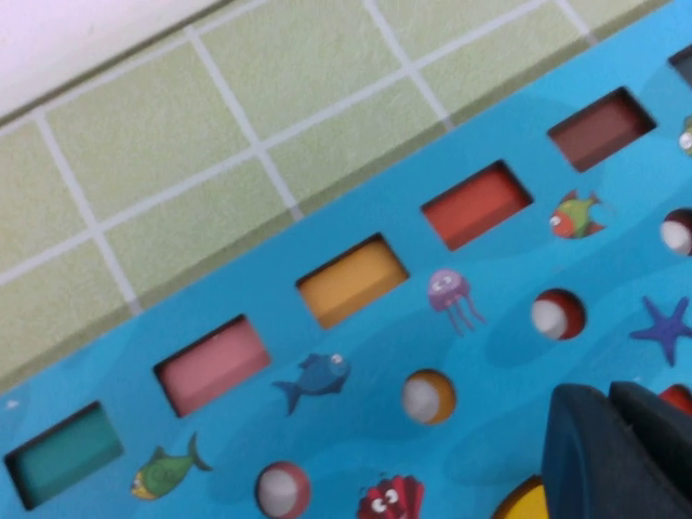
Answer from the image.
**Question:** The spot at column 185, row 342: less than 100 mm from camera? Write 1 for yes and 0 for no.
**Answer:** 0

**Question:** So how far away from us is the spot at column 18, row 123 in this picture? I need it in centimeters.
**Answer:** Roughly 18.3 cm from the viewpoint.

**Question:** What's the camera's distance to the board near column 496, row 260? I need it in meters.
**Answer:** The camera is 0.162 m from the board near column 496, row 260.

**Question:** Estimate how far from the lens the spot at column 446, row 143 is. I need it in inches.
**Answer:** About 6.8 in from the camera.

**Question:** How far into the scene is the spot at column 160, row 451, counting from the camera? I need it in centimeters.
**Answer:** It's about 15.1 cm away.

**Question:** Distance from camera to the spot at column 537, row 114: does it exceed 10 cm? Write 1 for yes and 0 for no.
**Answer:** 1

